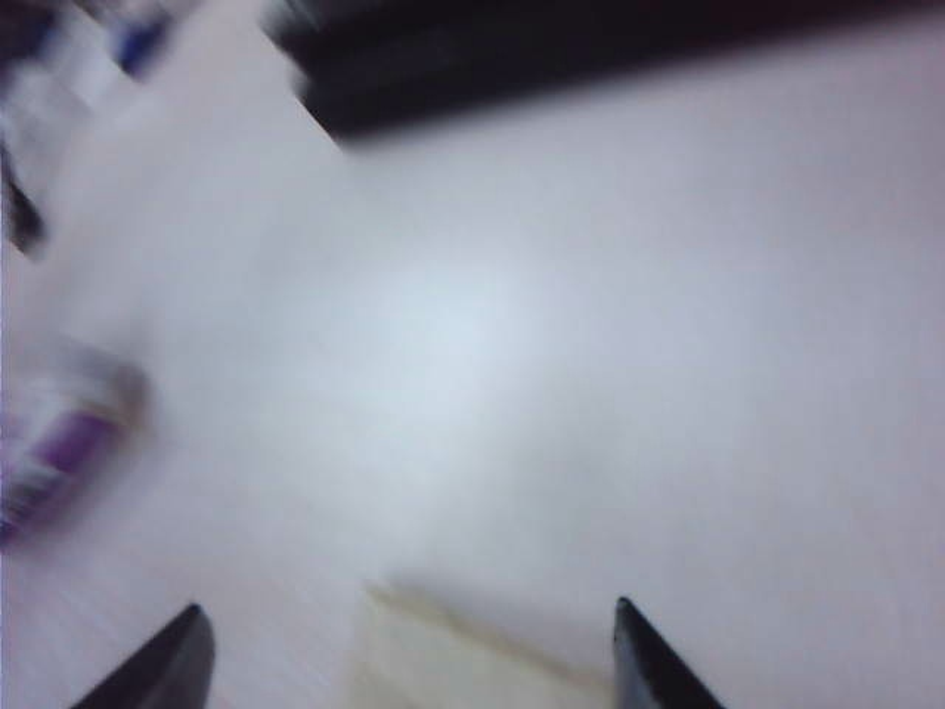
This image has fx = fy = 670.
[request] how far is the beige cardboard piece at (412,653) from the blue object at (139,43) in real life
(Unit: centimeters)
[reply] 43 cm
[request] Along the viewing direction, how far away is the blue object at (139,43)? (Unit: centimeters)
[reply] 43 cm
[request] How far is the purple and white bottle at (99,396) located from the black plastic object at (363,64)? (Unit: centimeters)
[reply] 19 cm
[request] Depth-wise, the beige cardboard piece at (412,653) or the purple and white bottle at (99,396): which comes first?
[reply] The beige cardboard piece
